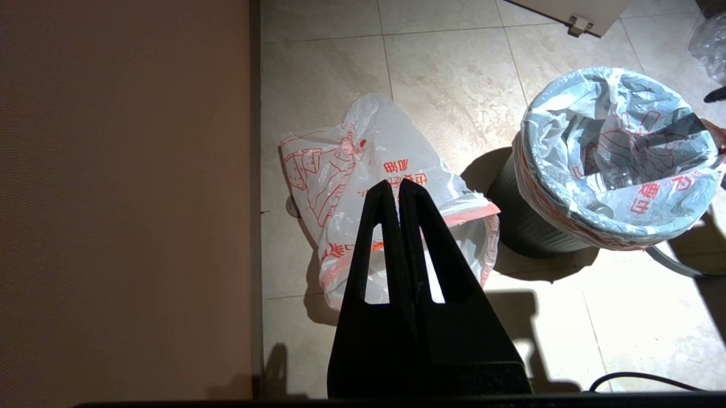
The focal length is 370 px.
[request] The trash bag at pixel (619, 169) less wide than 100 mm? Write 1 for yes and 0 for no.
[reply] 0
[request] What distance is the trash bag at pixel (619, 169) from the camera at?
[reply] 550 mm
